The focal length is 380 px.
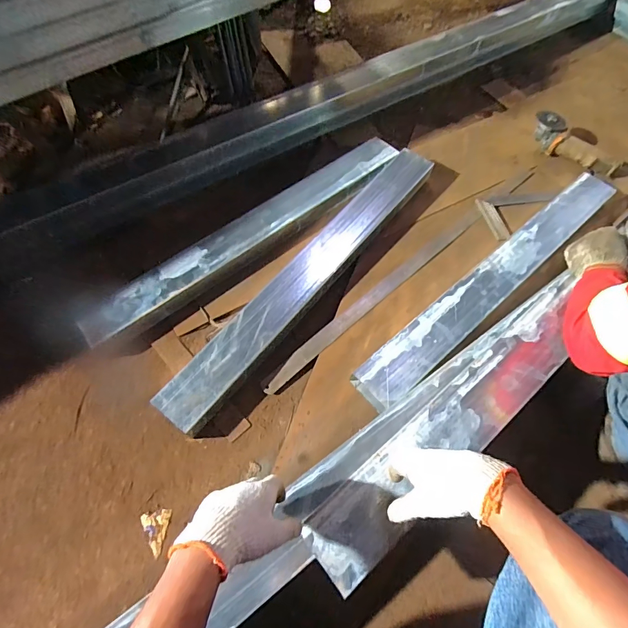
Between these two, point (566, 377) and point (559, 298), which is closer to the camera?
point (559, 298)

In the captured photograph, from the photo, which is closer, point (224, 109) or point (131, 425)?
point (131, 425)

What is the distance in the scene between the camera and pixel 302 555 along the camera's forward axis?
0.54m

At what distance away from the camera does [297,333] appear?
2.723ft

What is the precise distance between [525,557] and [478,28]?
1.59 m

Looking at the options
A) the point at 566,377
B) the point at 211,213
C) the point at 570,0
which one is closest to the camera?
the point at 566,377

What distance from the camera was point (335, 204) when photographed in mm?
1012

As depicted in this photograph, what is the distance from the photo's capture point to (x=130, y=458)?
0.72 meters

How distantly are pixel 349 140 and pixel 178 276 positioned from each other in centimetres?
73.4

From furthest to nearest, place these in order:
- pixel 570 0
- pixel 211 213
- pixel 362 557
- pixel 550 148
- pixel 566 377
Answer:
pixel 570 0, pixel 550 148, pixel 211 213, pixel 566 377, pixel 362 557

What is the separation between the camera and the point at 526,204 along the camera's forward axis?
1.06 meters

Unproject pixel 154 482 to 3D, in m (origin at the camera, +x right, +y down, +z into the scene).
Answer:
(-0.294, 0.311, 0.693)

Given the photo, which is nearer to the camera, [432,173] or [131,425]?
[131,425]

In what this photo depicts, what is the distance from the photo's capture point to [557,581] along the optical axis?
1.042 ft

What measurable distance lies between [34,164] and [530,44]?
5.765 ft

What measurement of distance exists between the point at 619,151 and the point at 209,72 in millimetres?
1373

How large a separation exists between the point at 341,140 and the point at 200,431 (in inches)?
38.04

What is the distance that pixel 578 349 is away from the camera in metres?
0.52

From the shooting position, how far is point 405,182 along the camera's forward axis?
3.339ft

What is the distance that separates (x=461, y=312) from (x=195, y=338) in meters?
0.59

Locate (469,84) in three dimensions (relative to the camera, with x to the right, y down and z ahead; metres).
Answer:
(0.560, -0.825, 1.350)

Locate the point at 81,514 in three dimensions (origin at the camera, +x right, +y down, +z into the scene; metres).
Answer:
(-0.420, 0.363, 0.678)

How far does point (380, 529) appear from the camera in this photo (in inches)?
19.95
